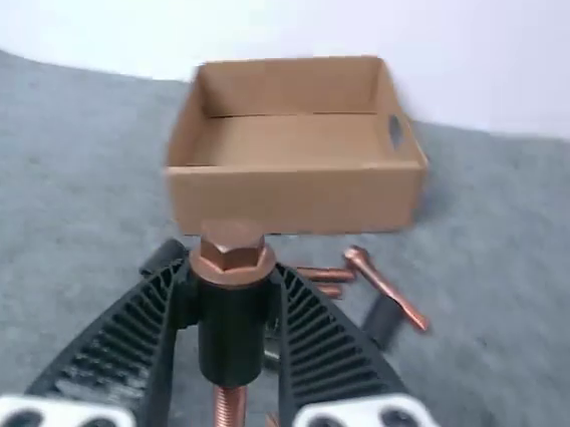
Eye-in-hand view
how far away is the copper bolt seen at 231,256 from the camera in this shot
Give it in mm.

Approximately 112 mm.

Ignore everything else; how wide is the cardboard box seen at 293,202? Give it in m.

That'd be about 0.198 m.

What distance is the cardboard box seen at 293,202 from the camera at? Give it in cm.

Approximately 32.8 cm.

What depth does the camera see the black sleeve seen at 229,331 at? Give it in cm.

Approximately 12.1 cm.

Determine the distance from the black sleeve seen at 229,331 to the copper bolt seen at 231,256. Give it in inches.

approx 0.9 in

